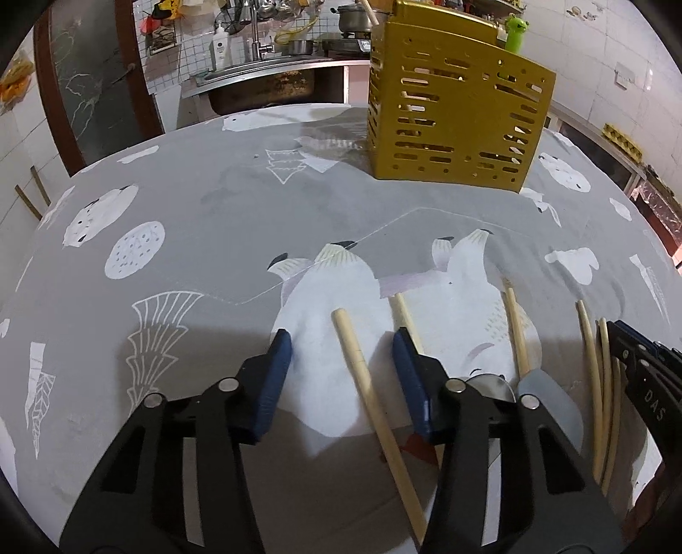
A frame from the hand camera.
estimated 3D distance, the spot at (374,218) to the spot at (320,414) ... 0.127 m
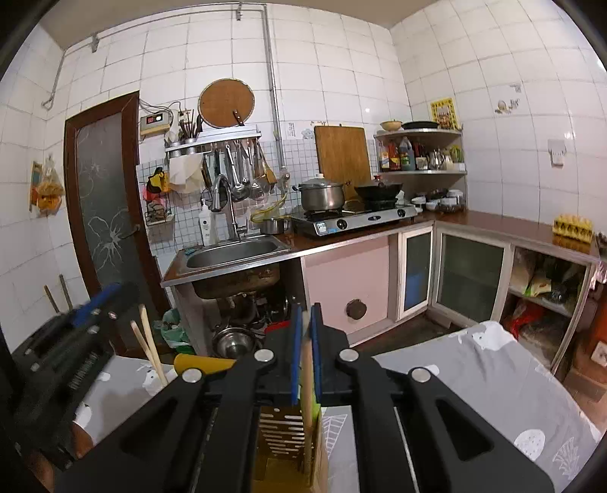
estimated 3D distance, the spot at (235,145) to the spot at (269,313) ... 1.062 m
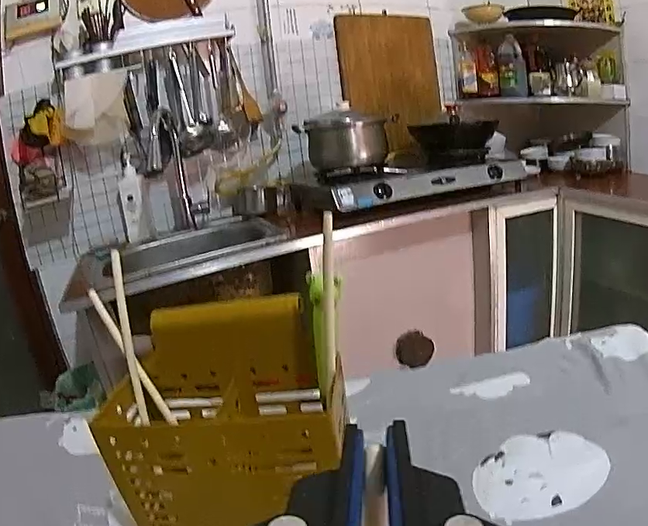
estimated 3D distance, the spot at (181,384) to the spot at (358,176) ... 1.139 m
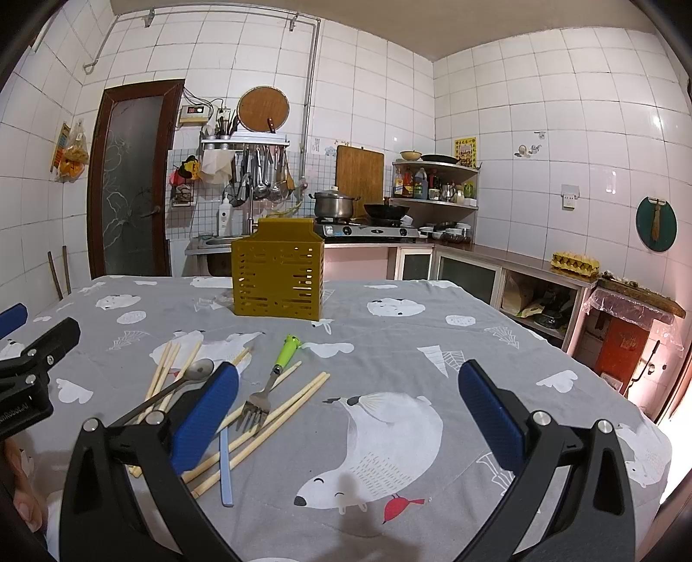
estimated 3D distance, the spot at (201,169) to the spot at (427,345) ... 1.540 m
